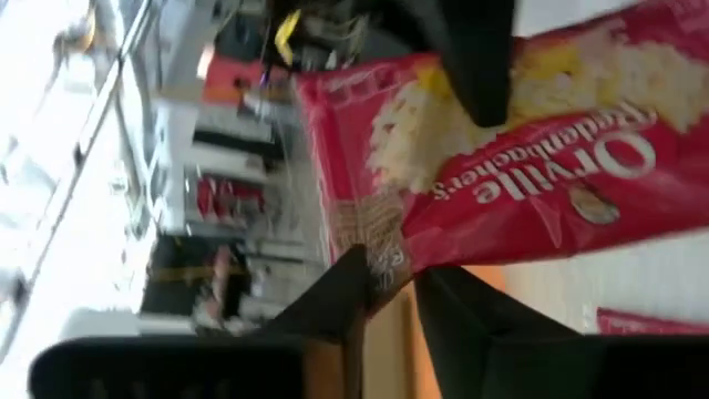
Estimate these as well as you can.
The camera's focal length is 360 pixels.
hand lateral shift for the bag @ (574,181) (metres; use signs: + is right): 0.05
